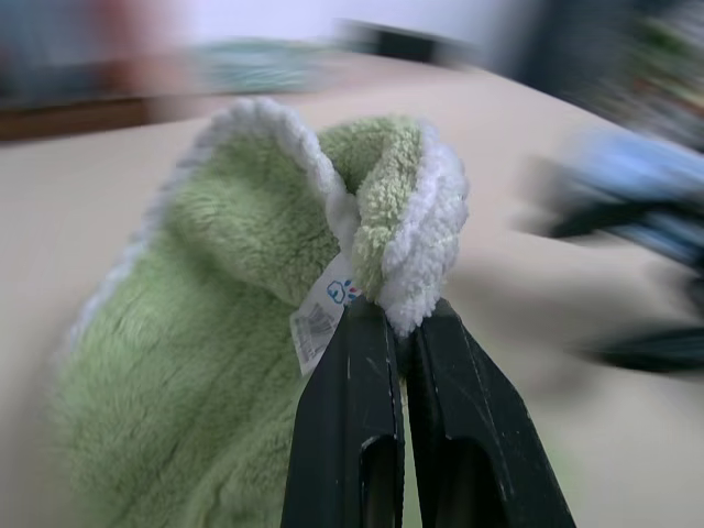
the tag near (327, 319) observed depth (inches) ... 4.3
the point at (121, 398) observed depth (inches) ... 4.9
depth reading for the point at (110, 345) (inches) ... 5.1
